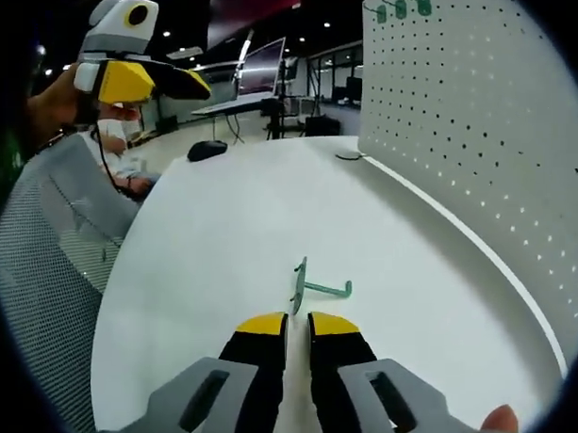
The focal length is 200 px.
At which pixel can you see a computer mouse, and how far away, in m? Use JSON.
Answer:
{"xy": [208, 149], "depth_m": 0.413}

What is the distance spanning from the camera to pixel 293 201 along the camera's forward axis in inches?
9.66

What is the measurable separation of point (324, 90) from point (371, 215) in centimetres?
558.2

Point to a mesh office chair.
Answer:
(49, 261)

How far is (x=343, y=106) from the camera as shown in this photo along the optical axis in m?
2.119

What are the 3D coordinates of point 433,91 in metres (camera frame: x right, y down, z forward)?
(0.191, -0.171, 0.175)

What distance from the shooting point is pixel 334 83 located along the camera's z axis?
4305 millimetres

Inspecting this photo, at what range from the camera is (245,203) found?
0.803ft

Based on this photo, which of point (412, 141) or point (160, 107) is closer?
point (412, 141)

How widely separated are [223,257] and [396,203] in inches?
8.65

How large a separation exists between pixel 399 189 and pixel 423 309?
20.5 centimetres

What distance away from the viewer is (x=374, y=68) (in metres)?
0.266

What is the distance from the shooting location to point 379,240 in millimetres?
183

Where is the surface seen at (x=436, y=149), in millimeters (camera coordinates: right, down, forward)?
(199, -94, 206)

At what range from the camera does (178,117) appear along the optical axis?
487.5cm

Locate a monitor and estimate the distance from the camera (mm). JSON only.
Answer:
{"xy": [260, 68], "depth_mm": 625}

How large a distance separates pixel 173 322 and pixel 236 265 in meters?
0.073

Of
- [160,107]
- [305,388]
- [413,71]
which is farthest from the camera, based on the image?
[160,107]

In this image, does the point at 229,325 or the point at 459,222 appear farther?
the point at 459,222

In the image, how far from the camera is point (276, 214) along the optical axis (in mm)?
225
